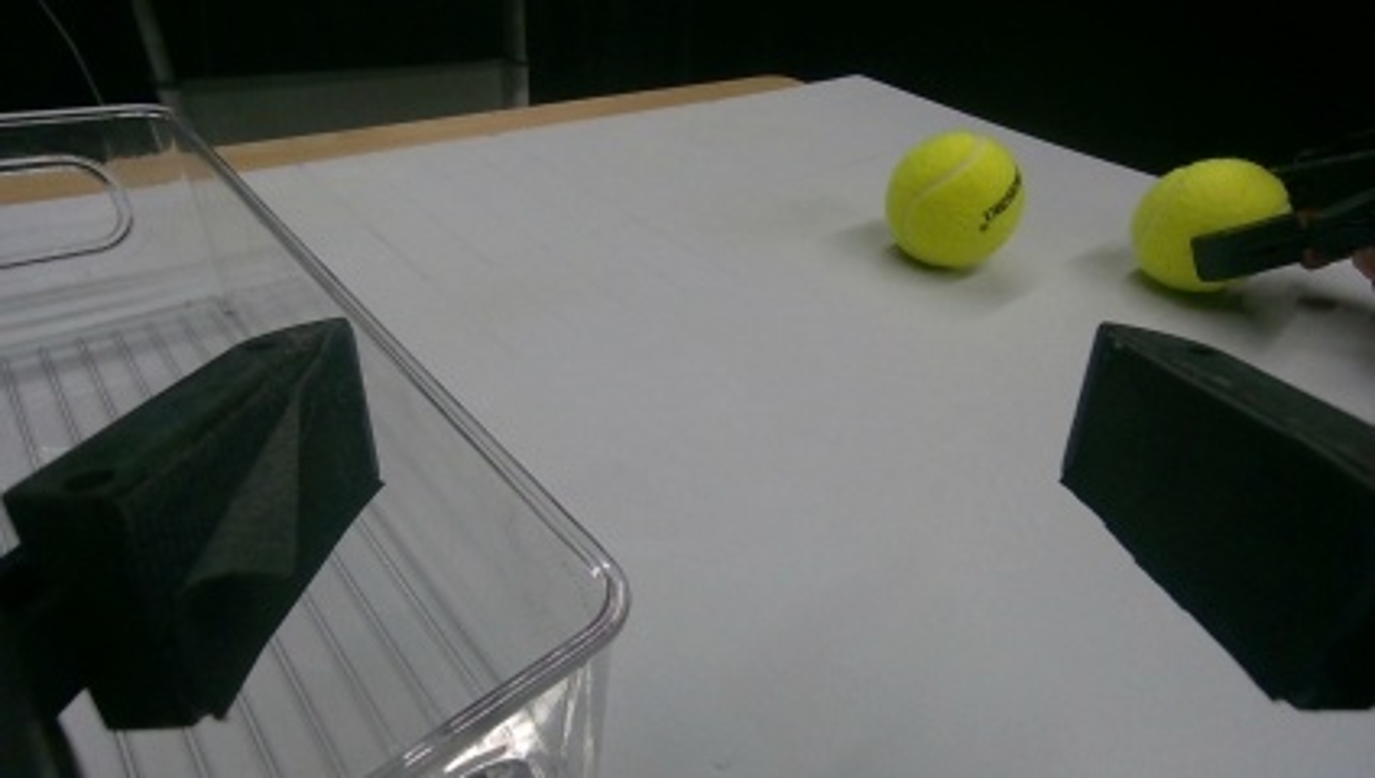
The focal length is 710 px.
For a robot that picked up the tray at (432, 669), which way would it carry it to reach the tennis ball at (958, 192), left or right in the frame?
right
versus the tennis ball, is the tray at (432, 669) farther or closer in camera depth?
closer
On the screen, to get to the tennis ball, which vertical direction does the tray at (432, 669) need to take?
up
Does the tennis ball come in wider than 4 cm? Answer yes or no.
yes
